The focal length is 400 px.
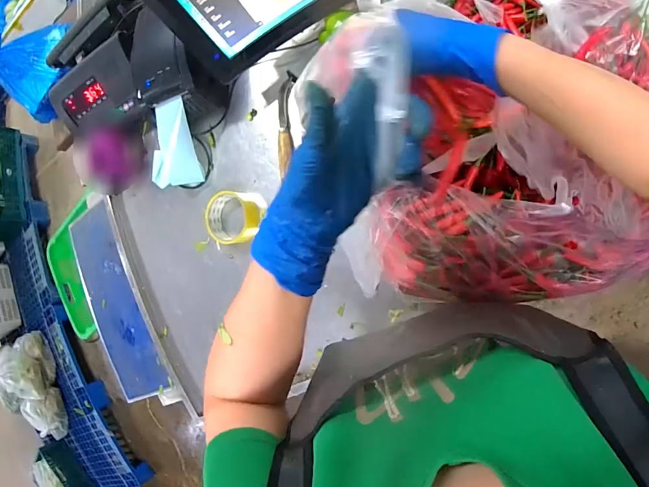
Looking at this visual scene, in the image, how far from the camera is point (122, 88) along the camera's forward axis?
0.662 meters

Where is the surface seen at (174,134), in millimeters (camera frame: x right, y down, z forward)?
(-280, -187, 675)

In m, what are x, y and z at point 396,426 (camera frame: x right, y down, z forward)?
(0.042, 0.121, 0.243)

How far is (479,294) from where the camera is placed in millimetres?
445

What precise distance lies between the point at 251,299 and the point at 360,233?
0.299m

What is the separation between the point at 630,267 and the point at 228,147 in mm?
676

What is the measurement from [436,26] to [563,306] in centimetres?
137.1

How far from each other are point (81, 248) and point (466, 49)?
1.269m

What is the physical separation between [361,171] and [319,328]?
439mm

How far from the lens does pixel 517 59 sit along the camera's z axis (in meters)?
0.234

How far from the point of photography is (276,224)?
0.303 metres

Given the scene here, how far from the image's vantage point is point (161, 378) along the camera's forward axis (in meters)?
1.077

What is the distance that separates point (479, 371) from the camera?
0.254m

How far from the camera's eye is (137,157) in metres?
0.787

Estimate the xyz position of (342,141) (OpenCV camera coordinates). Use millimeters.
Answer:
(11, -69, 267)

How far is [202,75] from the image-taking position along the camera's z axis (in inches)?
24.24

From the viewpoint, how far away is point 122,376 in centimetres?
111.2

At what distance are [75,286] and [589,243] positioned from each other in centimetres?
189.8
